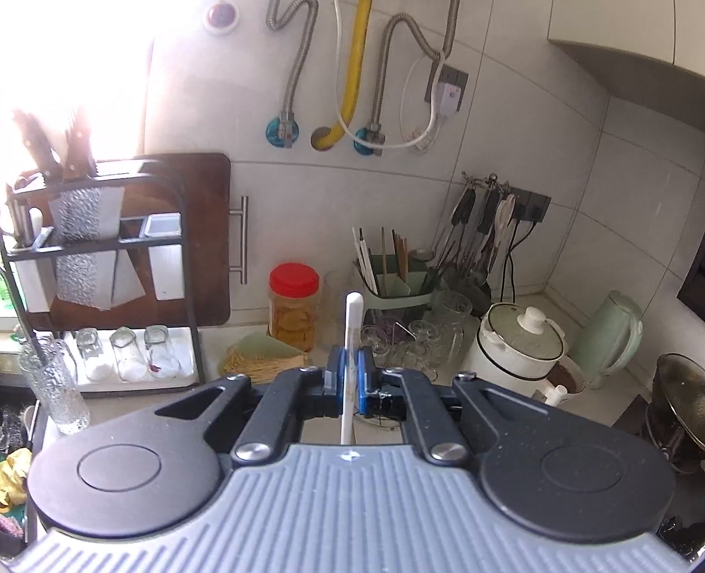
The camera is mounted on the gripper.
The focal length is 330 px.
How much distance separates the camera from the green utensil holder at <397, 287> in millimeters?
668 mm.

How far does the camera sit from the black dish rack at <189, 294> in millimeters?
418 mm.

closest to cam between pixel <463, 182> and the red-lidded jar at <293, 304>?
The red-lidded jar at <293, 304>.

